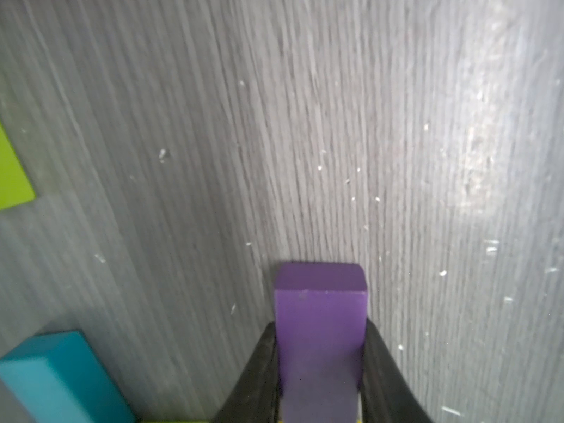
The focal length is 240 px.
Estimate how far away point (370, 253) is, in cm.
8.3
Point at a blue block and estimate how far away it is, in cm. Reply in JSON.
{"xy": [53, 372], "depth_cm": 9.8}
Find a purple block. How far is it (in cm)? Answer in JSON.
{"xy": [320, 291], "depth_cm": 7.4}
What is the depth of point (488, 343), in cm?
9.2
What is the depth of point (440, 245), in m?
0.080
